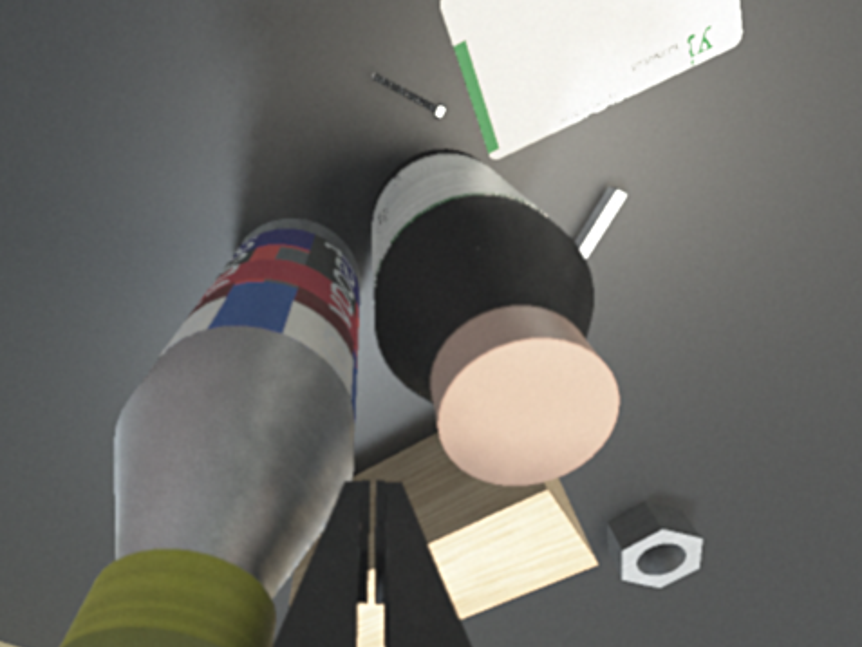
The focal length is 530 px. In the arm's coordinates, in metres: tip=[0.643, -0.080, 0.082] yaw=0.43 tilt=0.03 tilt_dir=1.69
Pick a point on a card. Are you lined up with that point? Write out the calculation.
Card: pixel (584, 31)
Where the gripper would land: (370, 280)
Gap right in the picture ≈ 0.068 m
Gap up in the picture ≈ 0.086 m
Picture right, in the arm's axes = (cos(yaw), sin(yaw)) = (cos(0.43), sin(0.43)) = (0.909, 0.417)
Picture up, in the arm's axes = (-sin(yaw), cos(yaw)) = (-0.417, 0.909)
Move = gap right · picture right + gap up · picture up = 0.068 · (0.909, 0.417) + 0.086 · (-0.417, 0.909) = (0.026, 0.107) m
Target = tip + move = (0.643, -0.080) + (0.026, 0.107) = (0.669, 0.027) m
Length of the move = √(0.026² + 0.107²) = 0.110 m
Lined up (within 0.02 m)? 0.110 ≥ 0.02, so no
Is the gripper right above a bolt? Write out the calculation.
Bolt: pixel (411, 96)
Where the gripper would land: (370, 280)
Gap right in the picture ≈ 0.013 m
Gap up in the picture ≈ 0.067 m
Picture right, in the arm's axes = (cos(yaw), sin(yaw)) = (cos(0.43), sin(0.43)) = (0.909, 0.417)
Picture up, in the arm's axes = (-sin(yaw), cos(yaw)) = (-0.417, 0.909)
Move = gap right · picture right + gap up · picture up = 0.013 · (0.909, 0.417) + 0.067 · (-0.417, 0.909) = (-0.016, 0.066) m
Target = tip + move = (0.643, -0.080) + (-0.016, 0.066) = (0.627, -0.014) m
Length of the move = √((-0.016)² + 0.066²) = 0.068 m
Lined up (within 0.02 m)? 0.068 ≥ 0.02, so no
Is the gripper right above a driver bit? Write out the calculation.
Driver bit: pixel (600, 219)
Where the gripper would land: (370, 280)
Gap right in the picture ≈ 0.085 m
Gap up in the picture ≈ 0.028 m
Picture right, in the arm's axes = (cos(yaw), sin(yaw)) = (cos(0.43), sin(0.43)) = (0.909, 0.417)
Picture up, in the arm's axes = (-sin(yaw), cos(yaw)) = (-0.417, 0.909)
Move = gap right · picture right + gap up · picture up = 0.085 · (0.909, 0.417) + 0.028 · (-0.417, 0.909) = (0.066, 0.061) m
Target = tip + move = (0.643, -0.080) + (0.066, 0.061) = (0.709, -0.019) m
Length of the move = √(0.066² + 0.061²) = 0.090 m
Lined up (within 0.02 m)? 0.090 ≥ 0.02, so no
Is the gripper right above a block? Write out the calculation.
Block: pixel (474, 534)
Where the gripper would land: (370, 280)
Gap right in the picture ≈ 0.041 m
Gap up in the picture ≈ -0.078 m
Picture right, in the arm's axes = (cos(yaw), sin(yaw)) = (cos(0.43), sin(0.43)) = (0.909, 0.417)
Picture up, in the arm's axes = (-sin(yaw), cos(yaw)) = (-0.417, 0.909)
Move = gap right · picture right + gap up · picture up = 0.041 · (0.909, 0.417) + (-0.078) · (-0.417, 0.909) = (0.070, -0.054) m
Target = tip + move = (0.643, -0.080) + (0.070, -0.054) = (0.713, -0.134) m
Length of the move = √(0.070² + (-0.054)²) = 0.088 m
Lined up (within 0.02 m)? 0.088 ≥ 0.02, so no
